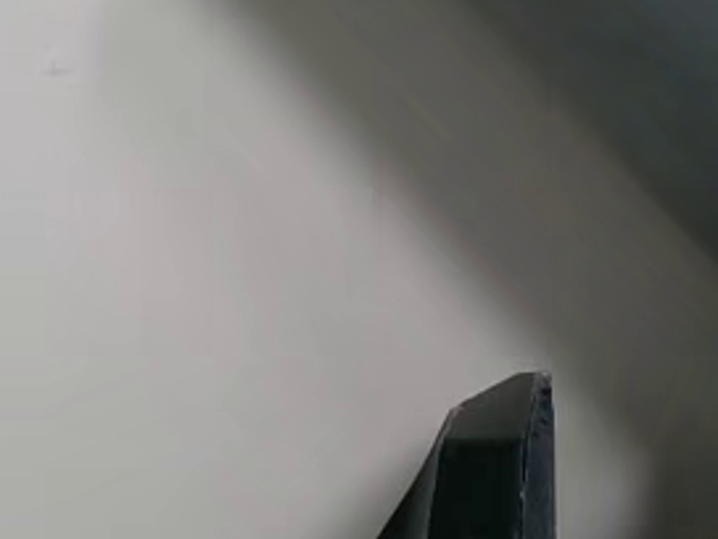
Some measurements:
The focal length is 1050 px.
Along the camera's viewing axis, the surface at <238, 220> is 10.9 centimetres out.
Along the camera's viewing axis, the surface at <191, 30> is 11.8 centimetres out.
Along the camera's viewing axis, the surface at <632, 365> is 9.9 centimetres out.
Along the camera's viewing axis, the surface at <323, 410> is 10.0 centimetres out.
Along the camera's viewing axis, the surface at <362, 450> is 9.8 centimetres out.
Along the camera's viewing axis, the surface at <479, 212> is 10.6 centimetres out.
